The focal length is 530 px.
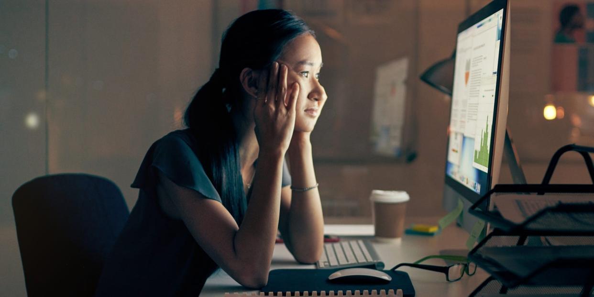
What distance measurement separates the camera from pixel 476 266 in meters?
1.00

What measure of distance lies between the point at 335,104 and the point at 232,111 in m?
1.48

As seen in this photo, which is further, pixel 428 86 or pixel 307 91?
pixel 428 86

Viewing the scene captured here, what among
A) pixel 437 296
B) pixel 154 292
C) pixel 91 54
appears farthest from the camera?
pixel 91 54

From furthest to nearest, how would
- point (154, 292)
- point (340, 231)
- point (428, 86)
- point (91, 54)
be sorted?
1. point (428, 86)
2. point (91, 54)
3. point (340, 231)
4. point (154, 292)

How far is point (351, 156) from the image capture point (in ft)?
8.89

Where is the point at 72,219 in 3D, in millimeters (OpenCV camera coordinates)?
(-523, 165, 1231)

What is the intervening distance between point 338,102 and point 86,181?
1588mm

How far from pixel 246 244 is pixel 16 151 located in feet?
4.84

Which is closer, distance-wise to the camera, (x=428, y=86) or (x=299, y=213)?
(x=299, y=213)

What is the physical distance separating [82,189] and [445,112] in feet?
6.35

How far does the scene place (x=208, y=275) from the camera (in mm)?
1105

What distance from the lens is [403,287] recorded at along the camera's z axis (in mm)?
902

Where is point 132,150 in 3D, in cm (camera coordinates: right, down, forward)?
(-67, 1, 214)

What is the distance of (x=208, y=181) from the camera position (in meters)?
1.04

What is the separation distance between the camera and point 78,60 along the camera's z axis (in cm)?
207

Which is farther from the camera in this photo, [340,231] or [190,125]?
[340,231]

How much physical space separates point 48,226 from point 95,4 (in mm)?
1171

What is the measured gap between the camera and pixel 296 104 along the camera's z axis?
3.74ft

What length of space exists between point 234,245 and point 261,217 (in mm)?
72

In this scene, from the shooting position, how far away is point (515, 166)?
3.94 feet

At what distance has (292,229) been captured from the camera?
1.24 metres

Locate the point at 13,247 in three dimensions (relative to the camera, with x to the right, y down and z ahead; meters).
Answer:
(-1.09, 0.38, 2.02)
